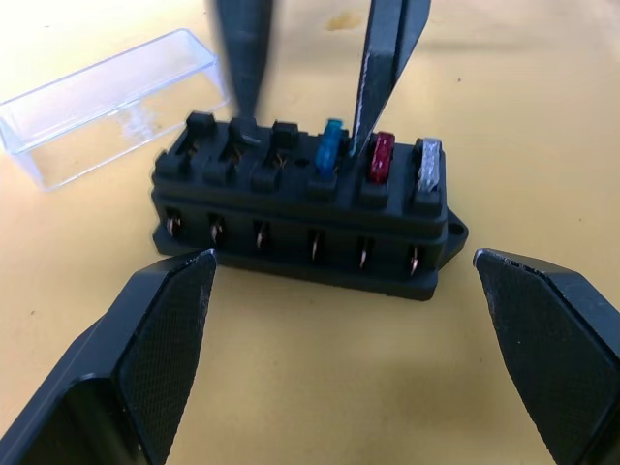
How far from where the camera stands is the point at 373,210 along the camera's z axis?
110 millimetres

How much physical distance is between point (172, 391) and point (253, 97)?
84mm

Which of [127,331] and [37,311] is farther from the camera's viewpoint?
[37,311]

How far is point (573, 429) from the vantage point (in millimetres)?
64

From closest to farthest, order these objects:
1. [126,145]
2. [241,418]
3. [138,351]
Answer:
1. [138,351]
2. [241,418]
3. [126,145]

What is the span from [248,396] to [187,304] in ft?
0.134

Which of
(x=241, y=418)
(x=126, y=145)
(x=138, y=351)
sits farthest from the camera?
(x=126, y=145)

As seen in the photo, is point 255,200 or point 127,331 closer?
point 127,331

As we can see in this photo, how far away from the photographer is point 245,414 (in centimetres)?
10.3

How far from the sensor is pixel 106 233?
143 mm

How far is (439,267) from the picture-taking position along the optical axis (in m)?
0.129

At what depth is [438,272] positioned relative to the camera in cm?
12.0

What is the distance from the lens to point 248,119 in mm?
123

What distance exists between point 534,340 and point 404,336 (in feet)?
0.146

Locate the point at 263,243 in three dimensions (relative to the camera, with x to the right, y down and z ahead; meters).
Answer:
(-0.015, 0.005, 0.126)

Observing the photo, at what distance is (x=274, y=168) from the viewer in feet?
0.395

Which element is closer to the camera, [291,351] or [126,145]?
[291,351]

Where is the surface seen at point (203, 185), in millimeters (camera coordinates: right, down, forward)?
(-32, -13, 118)

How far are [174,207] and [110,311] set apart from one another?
0.064 metres

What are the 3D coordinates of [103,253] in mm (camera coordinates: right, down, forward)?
(-75, 9, 138)

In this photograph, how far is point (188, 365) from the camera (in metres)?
0.081

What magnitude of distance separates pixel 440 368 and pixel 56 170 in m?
0.167

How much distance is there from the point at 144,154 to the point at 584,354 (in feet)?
0.537
